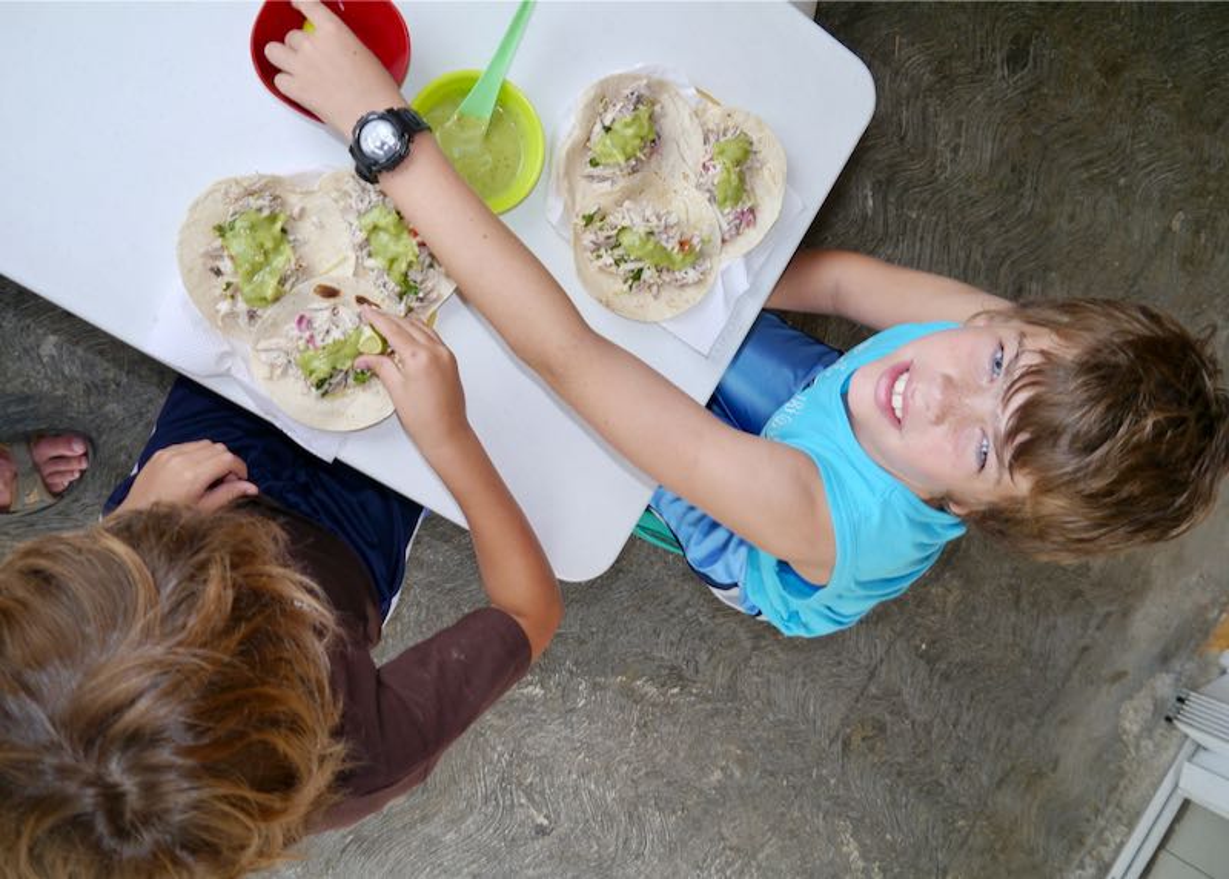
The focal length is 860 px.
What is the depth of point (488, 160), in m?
1.13
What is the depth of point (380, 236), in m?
1.10
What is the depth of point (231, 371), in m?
1.06
